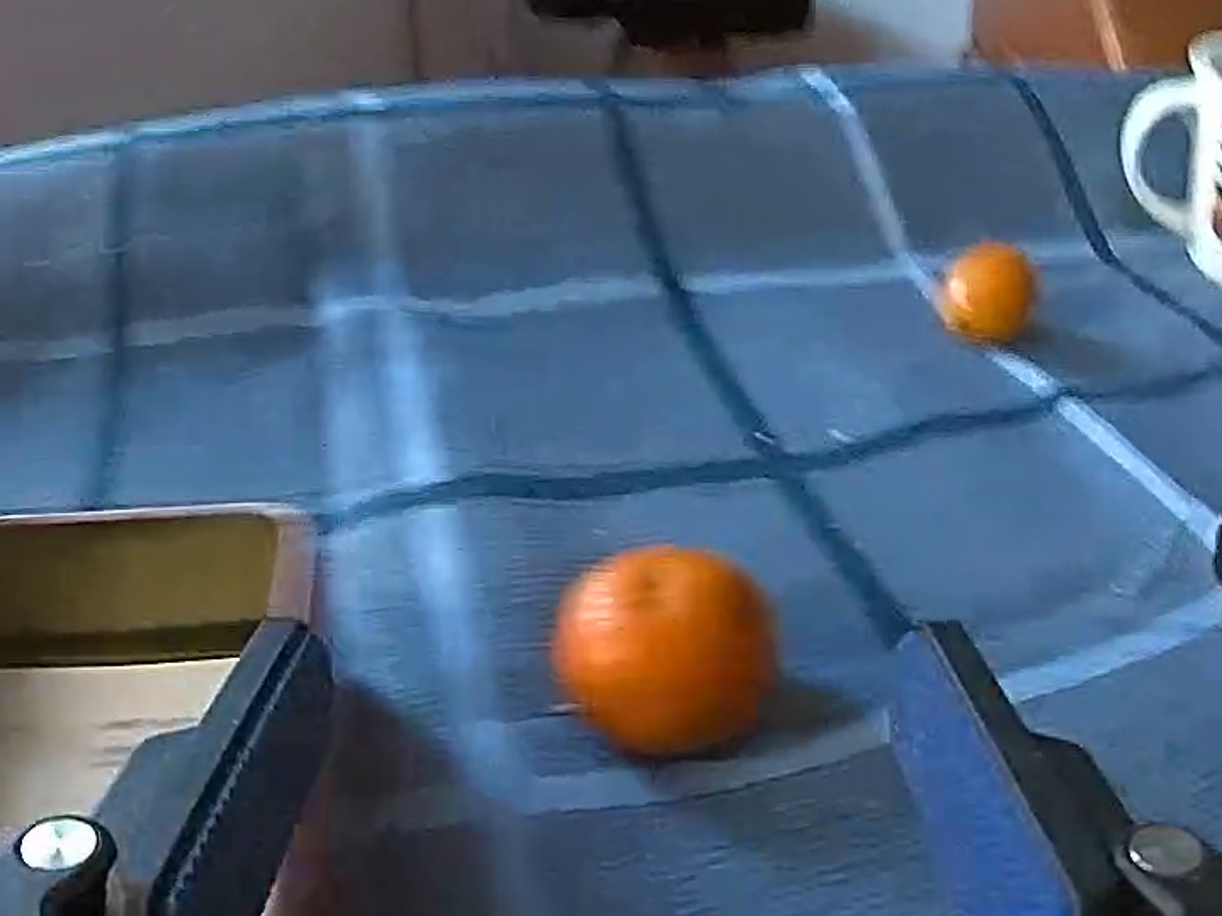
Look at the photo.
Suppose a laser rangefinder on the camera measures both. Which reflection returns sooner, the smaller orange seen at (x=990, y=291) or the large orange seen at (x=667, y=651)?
the large orange
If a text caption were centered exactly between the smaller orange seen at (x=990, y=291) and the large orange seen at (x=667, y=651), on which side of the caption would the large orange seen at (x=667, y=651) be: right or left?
left
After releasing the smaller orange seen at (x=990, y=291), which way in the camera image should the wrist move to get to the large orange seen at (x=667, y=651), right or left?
left
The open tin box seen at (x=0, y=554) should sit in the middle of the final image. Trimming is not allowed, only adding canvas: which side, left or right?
left
